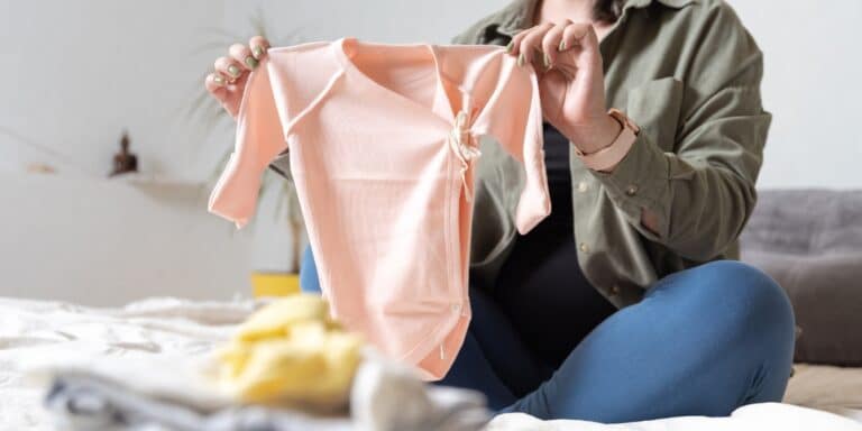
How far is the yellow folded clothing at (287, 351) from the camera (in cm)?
41.1
